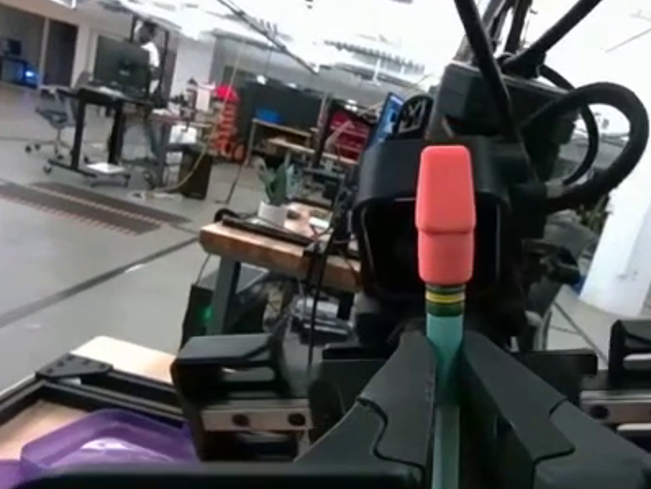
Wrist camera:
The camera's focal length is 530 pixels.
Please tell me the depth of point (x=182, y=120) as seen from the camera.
approximately 5.40 m
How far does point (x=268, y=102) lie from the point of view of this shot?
approximately 5.20 m
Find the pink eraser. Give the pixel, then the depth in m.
(x=445, y=215), 0.09 m
